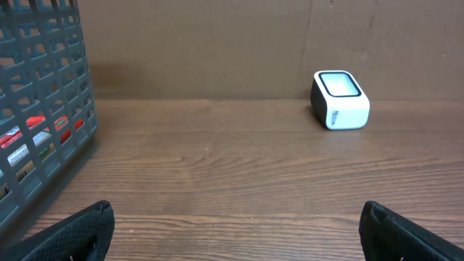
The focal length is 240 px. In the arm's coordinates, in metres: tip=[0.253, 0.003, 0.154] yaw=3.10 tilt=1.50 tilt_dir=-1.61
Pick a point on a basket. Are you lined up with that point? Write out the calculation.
Basket: at (48, 122)
Spot straight below the gripper: below the image
Offset right in the image ≈ -0.233 m
Offset up in the image ≈ 0.195 m
Image right, in the arm's axes = (cos(yaw), sin(yaw)) = (cos(3.10), sin(3.10)) = (-0.999, 0.042)
Image up, in the arm's axes = (-sin(yaw), cos(yaw)) = (-0.042, -0.999)
Move = offset right × image right + offset up × image up = -0.233 × (-0.999, 0.042) + 0.195 × (-0.042, -0.999) = (0.225, -0.205) m
New position = tip + move = (0.253, 0.003) + (0.225, -0.205) = (0.478, -0.202) m
Length of the move = √(0.225² + (-0.205)²) = 0.304 m
Lined up (within 0.02 m)? 0.304 ≥ 0.02, so no
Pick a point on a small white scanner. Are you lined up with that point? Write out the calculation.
Small white scanner: at (341, 104)
Spot straight below the gripper: below the image
Offset right in the image ≈ 0.211 m
Offset up in the image ≈ 0.357 m
Image right, in the arm's axes = (cos(yaw), sin(yaw)) = (cos(3.10), sin(3.10)) = (-0.999, 0.042)
Image up, in the arm's axes = (-sin(yaw), cos(yaw)) = (-0.042, -0.999)
Move = offset right × image right + offset up × image up = 0.211 × (-0.999, 0.042) + 0.357 × (-0.042, -0.999) = (-0.226, -0.348) m
New position = tip + move = (0.253, 0.003) + (-0.226, -0.348) = (0.027, -0.345) m
Length of the move = √((-0.226)² + (-0.348)²) = 0.415 m
Lined up (within 0.02 m)? 0.415 ≥ 0.02, so no
